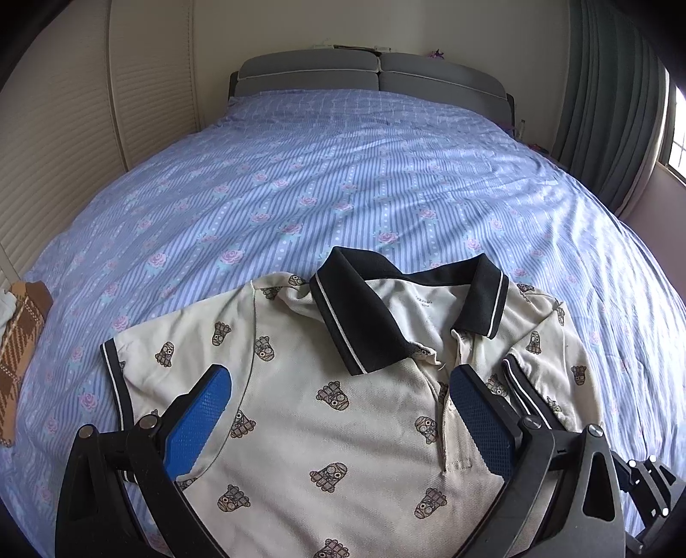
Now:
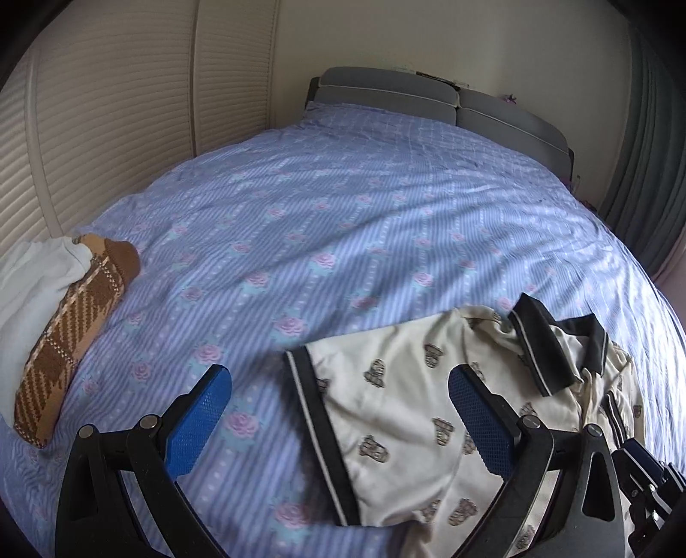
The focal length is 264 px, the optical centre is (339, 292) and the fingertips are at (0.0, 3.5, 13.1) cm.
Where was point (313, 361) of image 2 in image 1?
[117, 349]
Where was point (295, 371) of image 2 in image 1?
[107, 359]
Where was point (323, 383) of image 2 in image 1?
[122, 365]
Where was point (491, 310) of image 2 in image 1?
[289, 277]
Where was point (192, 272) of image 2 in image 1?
[77, 294]
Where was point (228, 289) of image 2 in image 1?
[94, 302]
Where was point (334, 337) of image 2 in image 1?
[134, 327]
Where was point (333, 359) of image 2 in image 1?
[131, 345]
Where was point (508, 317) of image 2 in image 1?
[310, 280]
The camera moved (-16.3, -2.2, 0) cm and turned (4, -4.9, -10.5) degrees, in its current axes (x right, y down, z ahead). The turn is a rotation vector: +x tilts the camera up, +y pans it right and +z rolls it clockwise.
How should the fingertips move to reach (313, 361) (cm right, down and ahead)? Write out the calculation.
In image 1: (117, 349)
Lens distortion: too large to triangulate
Depth by eye ≈ 17.4 cm
Right of the camera ≈ -1.7 cm
Down from the camera ≈ 4.7 cm
Offset = (right, down, depth) − fingertips = (-1.7, 4.7, 17.4) − (0.0, 3.5, 13.1) = (-1.7, 1.2, 4.3) cm
Is that point where the fingertips would close? no
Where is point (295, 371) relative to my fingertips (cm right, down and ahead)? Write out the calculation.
In image 1: (107, 359)
Lens distortion: too large to triangulate
Depth by eye ≈ 16.7 cm
Right of the camera ≈ -2.9 cm
Down from the camera ≈ 5.3 cm
Offset = (right, down, depth) − fingertips = (-2.9, 5.3, 16.7) − (0.0, 3.5, 13.1) = (-2.9, 1.8, 3.6) cm
Is that point where the fingertips would close? no
